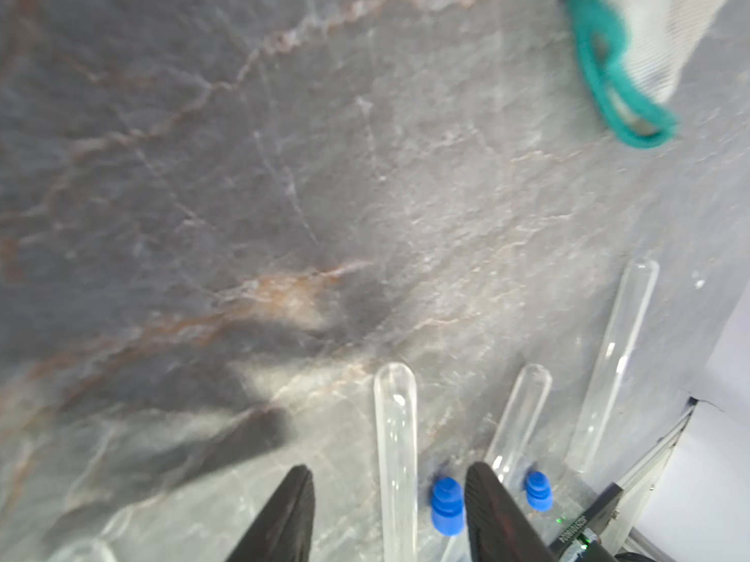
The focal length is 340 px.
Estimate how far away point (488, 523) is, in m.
0.075
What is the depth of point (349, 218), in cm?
8.7
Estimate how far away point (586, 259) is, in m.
0.161
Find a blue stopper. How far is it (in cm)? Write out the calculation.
Location: (448, 493)
Edges: (446, 477), (448, 535)
Size in pixels = √((448 - 446)² + (535 - 477)²) = 58 px
Actual size ≈ 2.7 cm
Distance = focal length · actual size / size in pixels = 340 · 2.7 / 58 = 15.8 cm
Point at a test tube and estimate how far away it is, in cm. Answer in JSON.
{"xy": [639, 278], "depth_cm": 18.5}
